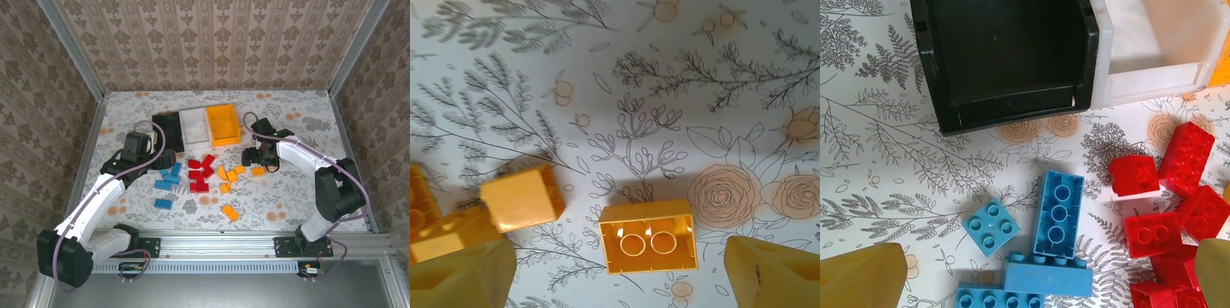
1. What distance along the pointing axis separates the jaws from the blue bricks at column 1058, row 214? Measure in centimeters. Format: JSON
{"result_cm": 11.6}
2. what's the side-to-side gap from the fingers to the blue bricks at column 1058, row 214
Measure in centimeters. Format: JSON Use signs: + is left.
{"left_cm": -0.9}
